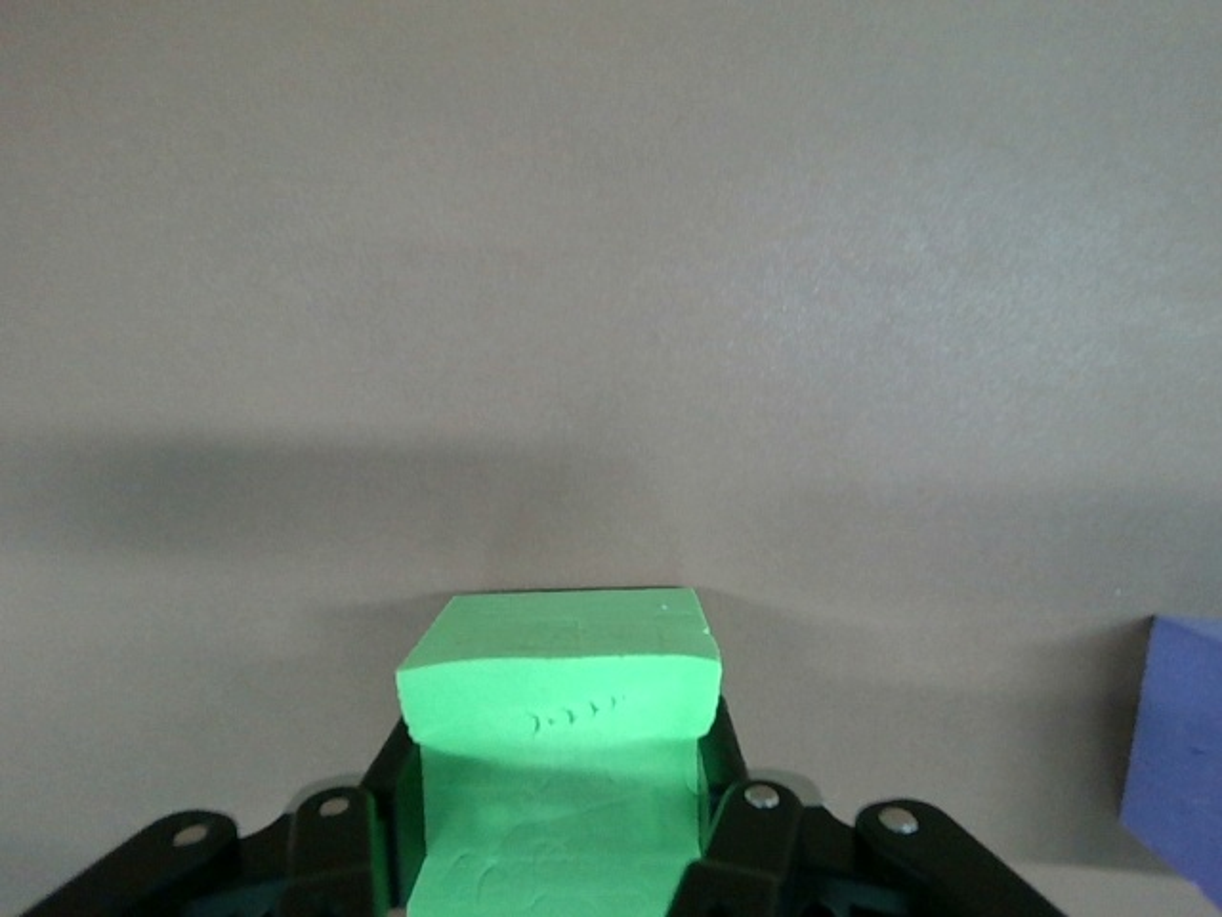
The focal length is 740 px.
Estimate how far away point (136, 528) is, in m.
0.199
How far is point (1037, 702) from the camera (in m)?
0.200
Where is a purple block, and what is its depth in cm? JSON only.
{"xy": [1179, 747], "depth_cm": 18.5}
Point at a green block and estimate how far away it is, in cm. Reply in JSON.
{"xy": [560, 736], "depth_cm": 13.2}
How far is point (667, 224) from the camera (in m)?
0.190
